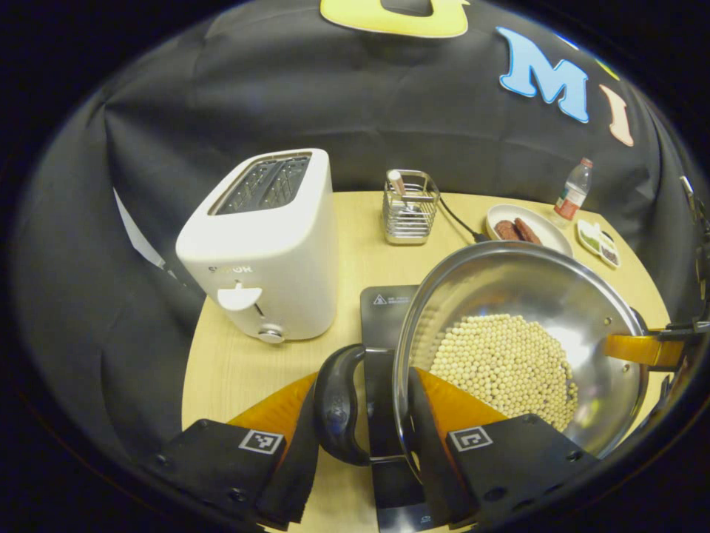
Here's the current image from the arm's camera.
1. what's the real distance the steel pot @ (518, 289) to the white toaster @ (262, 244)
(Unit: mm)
257 mm.
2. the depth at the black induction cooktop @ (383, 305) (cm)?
25.5 cm.
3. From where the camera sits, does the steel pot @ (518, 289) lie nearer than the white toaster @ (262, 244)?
Nope.
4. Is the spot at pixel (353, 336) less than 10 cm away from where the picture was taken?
Nope.
